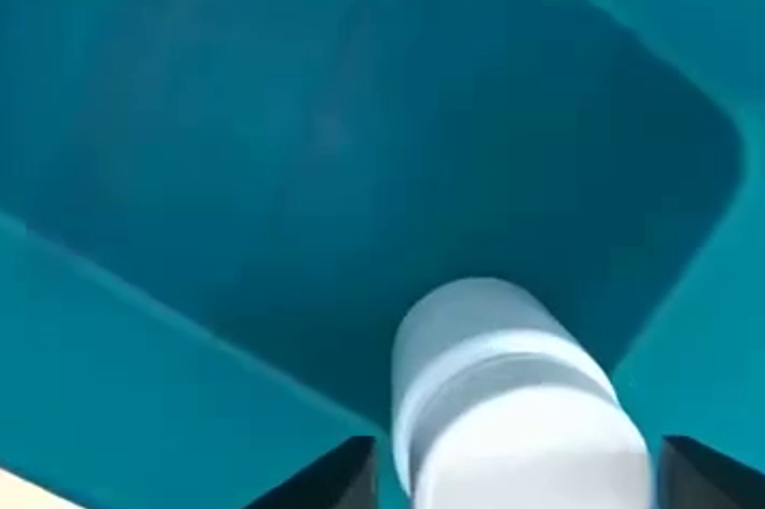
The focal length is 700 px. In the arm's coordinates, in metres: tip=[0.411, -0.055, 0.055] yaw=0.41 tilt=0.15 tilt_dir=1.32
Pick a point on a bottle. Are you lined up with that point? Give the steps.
Bottle: pixel (516, 449)
Spot straight below the gripper: (535, 475)
Gap right in the image ≈ -0.005 m
Gap up in the image ≈ 0.009 m
Image right, in the arm's axes = (cos(yaw), sin(yaw)) = (cos(0.41), sin(0.41)) = (0.917, 0.399)
Image up, in the arm's axes = (-sin(yaw), cos(yaw)) = (-0.399, 0.917)
Move = gap right × image right + gap up × image up = -0.005 × (0.917, 0.399) + 0.009 × (-0.399, 0.917) = (-0.008, 0.006) m
Goal = tip + move = (0.411, -0.055) + (-0.008, 0.006) = (0.403, -0.049) m
Distance to move = √((-0.008)² + 0.006²) = 0.010 m
Lined up (within 0.02 m)? 0.010 < 0.02, so yes
